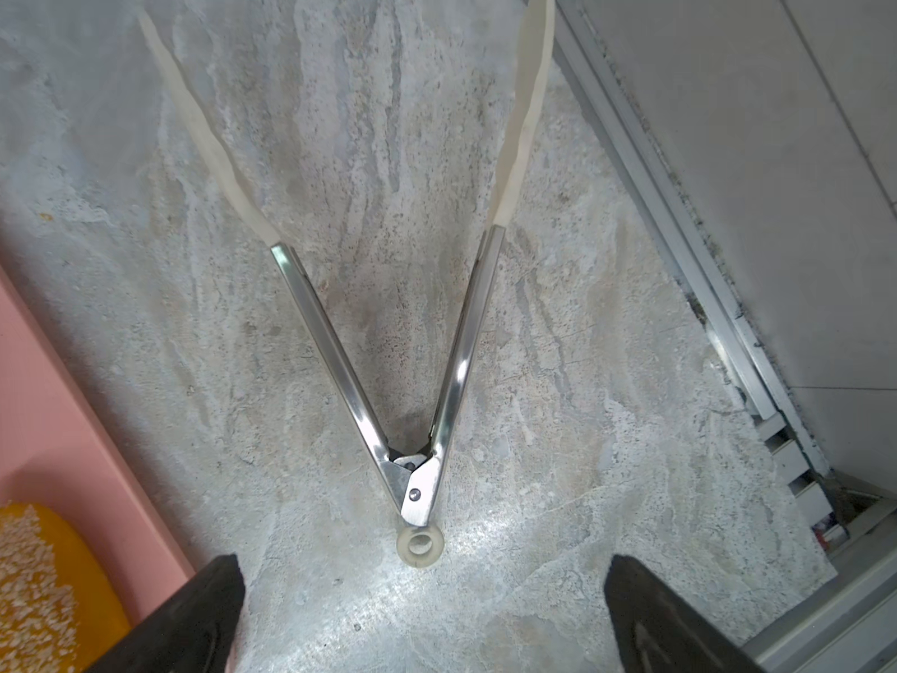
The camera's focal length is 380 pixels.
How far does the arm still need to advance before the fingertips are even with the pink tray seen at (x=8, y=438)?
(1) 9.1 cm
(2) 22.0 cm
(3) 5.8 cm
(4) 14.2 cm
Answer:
1
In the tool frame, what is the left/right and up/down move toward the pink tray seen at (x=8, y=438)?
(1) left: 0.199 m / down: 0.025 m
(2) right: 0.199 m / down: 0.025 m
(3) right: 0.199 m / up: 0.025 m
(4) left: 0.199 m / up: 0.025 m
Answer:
1
